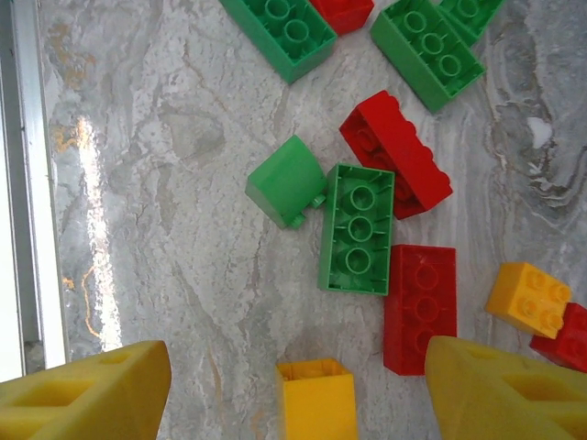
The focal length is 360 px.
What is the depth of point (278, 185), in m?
0.167
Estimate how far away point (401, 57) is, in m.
0.208
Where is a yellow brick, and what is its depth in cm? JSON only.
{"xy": [317, 399], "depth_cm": 15.4}
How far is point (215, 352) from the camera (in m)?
0.179
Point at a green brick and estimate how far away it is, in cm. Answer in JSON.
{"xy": [355, 229], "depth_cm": 18.7}
